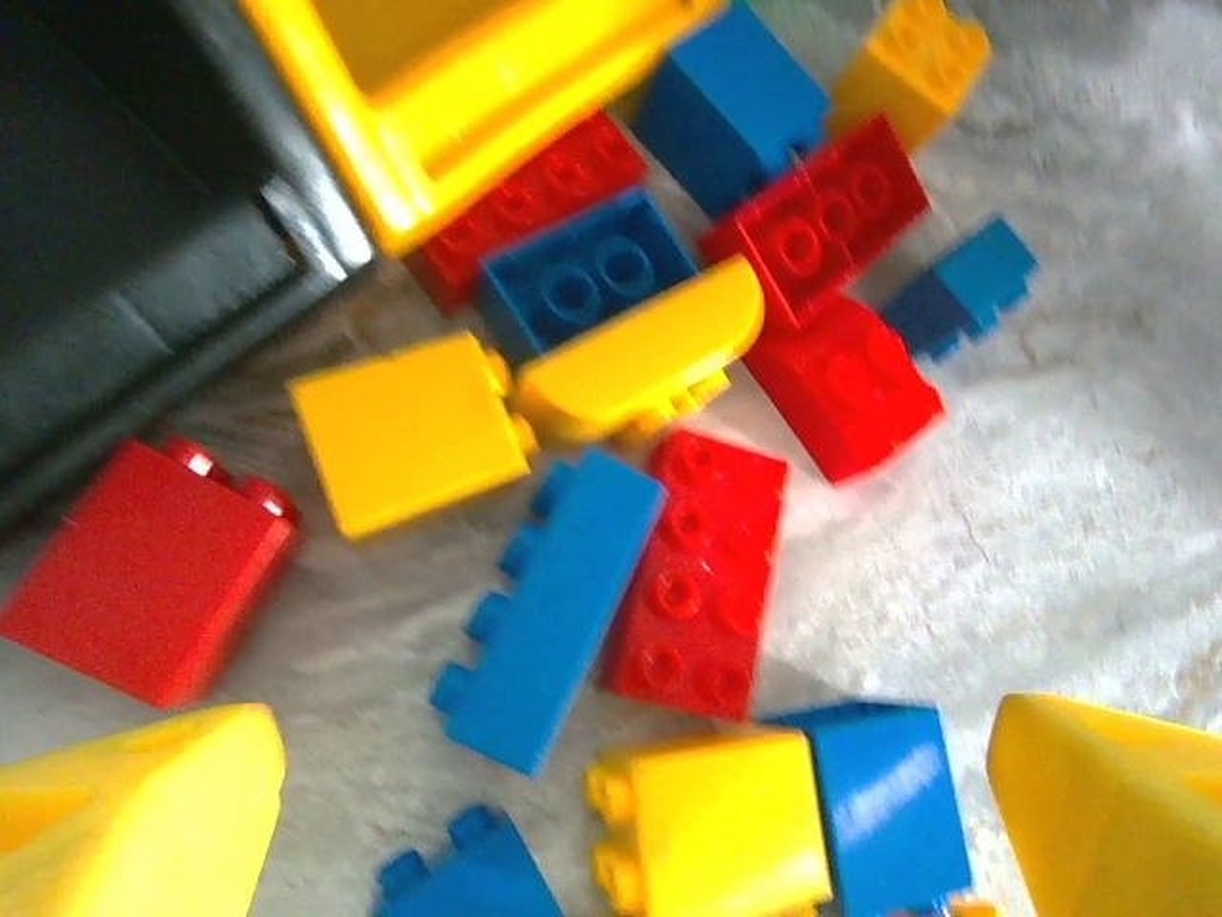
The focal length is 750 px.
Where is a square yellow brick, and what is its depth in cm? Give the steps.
Pixel: (715, 831)
Edges: (602, 840), (820, 818)
Span in pixels = √((820 - 602)² + (840 - 818)²) = 219 px
Physical span ≈ 4.7 cm
Distance from the camera = focal length · physical span / span in pixels = 750 · 4.7 / 219 = 16.1 cm
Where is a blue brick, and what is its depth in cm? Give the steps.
Pixel: (569, 564)
Edges: (477, 749), (616, 460)
Span in pixels = √((616 - 477)² + (749 - 460)²) = 321 px
Physical span ≈ 6.3 cm
Distance from the camera = focal length · physical span / span in pixels = 750 · 6.3 / 321 = 14.7 cm
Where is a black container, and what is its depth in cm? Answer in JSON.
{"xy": [184, 132], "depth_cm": 16.1}
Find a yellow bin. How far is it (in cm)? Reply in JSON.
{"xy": [430, 96], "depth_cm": 15.4}
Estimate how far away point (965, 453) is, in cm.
22.3
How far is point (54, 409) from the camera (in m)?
0.130
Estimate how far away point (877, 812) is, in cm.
15.6
